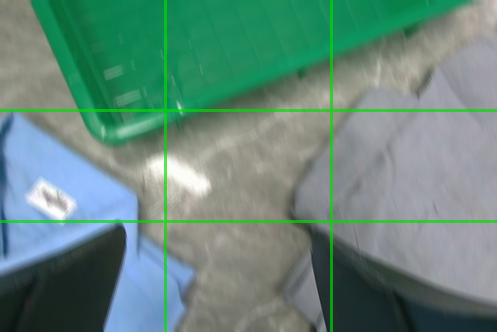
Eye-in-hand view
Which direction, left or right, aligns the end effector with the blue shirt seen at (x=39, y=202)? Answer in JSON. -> {"result": "left"}
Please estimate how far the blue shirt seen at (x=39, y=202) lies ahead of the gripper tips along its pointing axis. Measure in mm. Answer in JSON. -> {"result_mm": 72}
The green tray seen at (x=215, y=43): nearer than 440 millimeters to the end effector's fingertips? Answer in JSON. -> {"result": true}
